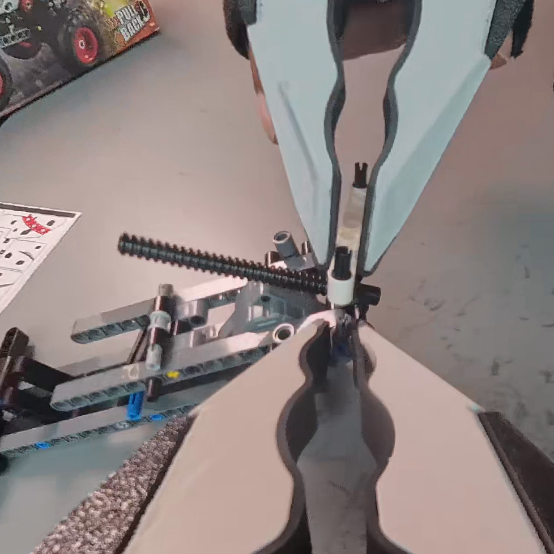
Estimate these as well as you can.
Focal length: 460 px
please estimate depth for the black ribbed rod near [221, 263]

15.4 cm

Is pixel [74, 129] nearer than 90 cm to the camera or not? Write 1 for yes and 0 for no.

1

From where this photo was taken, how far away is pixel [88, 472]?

20.5 cm

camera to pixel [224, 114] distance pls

38.7 cm

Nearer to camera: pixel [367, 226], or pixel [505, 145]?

Pixel [367, 226]

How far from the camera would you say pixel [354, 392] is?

19.4 cm

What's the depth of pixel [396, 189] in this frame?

13.2 cm

